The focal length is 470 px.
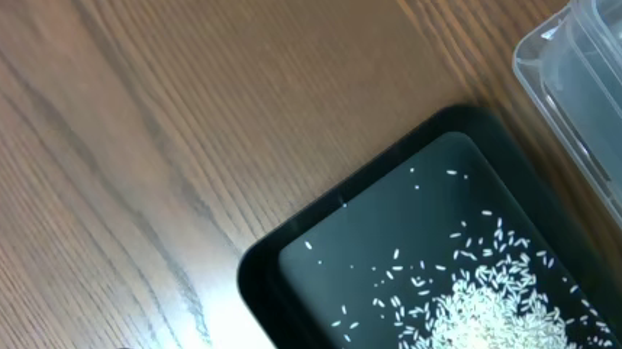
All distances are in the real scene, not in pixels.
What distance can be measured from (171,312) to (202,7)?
218 millimetres

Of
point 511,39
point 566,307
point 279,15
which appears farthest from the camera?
point 279,15

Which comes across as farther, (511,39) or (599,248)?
(511,39)

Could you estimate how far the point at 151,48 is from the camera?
0.356m

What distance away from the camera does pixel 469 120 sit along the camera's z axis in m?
0.314

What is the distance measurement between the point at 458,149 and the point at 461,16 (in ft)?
0.304

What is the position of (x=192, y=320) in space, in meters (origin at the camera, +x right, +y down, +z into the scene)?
(-0.083, 0.104, 0.335)

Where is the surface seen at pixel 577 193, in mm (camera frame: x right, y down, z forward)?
(179, 12, 301)

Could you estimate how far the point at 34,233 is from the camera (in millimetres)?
358

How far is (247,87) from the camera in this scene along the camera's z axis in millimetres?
342

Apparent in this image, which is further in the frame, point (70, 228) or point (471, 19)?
point (70, 228)

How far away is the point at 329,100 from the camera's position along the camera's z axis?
33.3cm

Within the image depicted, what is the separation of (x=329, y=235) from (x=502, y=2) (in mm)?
199

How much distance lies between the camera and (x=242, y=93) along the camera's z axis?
1.124 feet

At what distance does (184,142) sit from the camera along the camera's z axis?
0.346 meters

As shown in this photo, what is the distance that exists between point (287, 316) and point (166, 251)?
9.9 centimetres

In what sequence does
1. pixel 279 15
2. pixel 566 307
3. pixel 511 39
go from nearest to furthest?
1. pixel 566 307
2. pixel 511 39
3. pixel 279 15

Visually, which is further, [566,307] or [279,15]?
[279,15]

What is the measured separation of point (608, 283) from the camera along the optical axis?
29.2 cm

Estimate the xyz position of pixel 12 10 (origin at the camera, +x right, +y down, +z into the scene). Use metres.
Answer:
(-0.220, -0.120, 0.375)

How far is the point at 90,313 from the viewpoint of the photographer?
0.347 meters

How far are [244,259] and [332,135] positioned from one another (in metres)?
0.105
